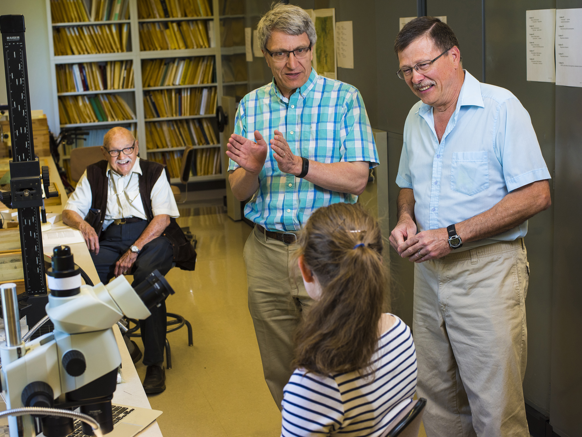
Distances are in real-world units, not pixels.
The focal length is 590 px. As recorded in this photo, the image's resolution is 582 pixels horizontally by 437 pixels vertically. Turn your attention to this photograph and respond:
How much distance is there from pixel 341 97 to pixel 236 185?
50 centimetres

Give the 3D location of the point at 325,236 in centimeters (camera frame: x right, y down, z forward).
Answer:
(7, 3, 114)

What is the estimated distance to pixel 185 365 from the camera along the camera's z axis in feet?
10.6

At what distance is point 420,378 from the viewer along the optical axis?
2041 millimetres

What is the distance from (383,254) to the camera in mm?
1251

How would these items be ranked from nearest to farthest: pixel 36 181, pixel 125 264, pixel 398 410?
1. pixel 398 410
2. pixel 36 181
3. pixel 125 264

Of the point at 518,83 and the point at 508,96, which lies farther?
the point at 518,83

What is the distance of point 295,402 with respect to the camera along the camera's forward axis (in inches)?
42.5

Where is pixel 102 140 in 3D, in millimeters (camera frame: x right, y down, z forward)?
(-2185, -903, 6745)

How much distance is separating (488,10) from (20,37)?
1759 millimetres

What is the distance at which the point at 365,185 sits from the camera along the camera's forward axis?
81.7 inches

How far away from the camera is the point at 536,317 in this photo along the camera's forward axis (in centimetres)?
235

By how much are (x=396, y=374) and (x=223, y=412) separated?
177cm

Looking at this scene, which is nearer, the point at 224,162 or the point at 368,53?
the point at 368,53

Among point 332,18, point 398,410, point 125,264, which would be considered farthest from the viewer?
point 332,18

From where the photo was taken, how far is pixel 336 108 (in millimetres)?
2111

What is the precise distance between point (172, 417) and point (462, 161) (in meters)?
1.79

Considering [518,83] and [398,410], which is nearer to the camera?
[398,410]

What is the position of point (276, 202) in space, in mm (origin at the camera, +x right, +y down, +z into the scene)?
(-53, -56, 2105)

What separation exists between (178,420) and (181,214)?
385 cm

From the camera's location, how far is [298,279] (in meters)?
1.81

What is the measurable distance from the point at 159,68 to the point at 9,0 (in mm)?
1755

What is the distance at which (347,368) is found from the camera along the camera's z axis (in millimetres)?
1088
